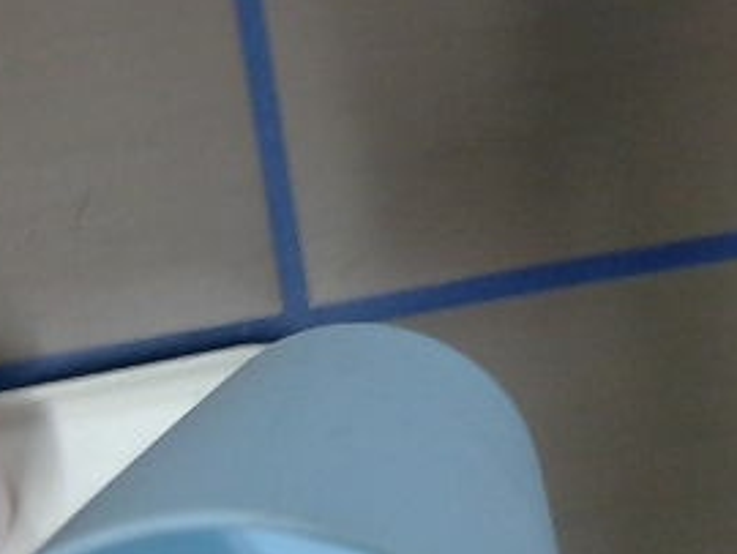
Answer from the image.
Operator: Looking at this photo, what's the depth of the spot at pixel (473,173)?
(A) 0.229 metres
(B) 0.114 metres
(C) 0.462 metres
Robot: (C) 0.462 metres
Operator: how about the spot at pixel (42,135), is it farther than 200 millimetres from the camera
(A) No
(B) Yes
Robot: (B) Yes
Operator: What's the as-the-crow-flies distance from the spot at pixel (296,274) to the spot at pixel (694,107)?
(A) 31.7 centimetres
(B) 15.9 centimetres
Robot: (B) 15.9 centimetres
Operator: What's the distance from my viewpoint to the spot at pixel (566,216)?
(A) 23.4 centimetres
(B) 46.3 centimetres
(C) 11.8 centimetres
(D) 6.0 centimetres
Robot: (B) 46.3 centimetres
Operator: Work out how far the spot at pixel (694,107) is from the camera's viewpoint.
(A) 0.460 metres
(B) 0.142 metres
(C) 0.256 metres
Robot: (A) 0.460 metres
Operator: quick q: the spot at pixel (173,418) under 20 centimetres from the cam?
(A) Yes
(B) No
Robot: (B) No
